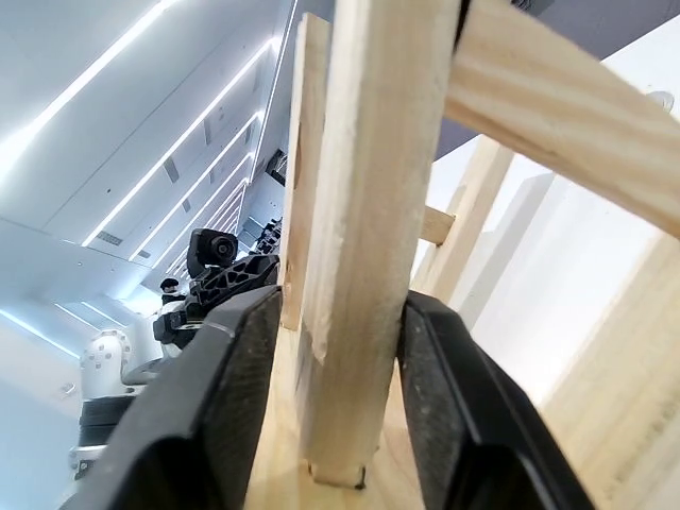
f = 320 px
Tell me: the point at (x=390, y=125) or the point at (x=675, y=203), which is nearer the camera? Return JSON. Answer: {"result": "point at (x=390, y=125)"}
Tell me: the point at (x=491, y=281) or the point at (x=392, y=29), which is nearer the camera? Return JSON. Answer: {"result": "point at (x=392, y=29)"}
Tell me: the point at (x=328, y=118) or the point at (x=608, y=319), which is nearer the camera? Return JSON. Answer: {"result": "point at (x=328, y=118)"}
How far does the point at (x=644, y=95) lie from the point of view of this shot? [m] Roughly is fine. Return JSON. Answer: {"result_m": 0.10}
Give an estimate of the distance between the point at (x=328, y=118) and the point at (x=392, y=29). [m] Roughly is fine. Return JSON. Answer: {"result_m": 0.02}
